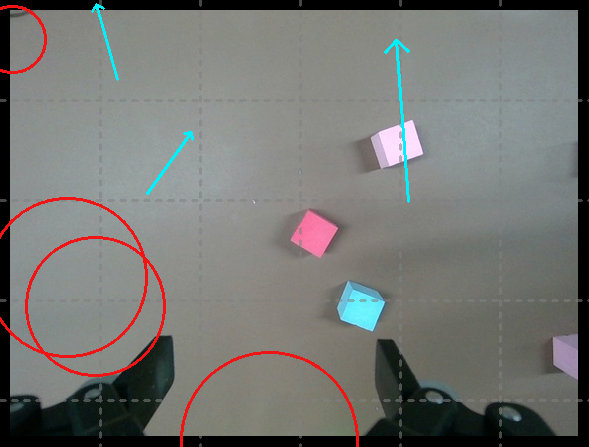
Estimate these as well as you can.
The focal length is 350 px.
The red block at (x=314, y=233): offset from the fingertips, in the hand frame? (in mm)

40 millimetres right, 15 millimetres up and 422 millimetres forward

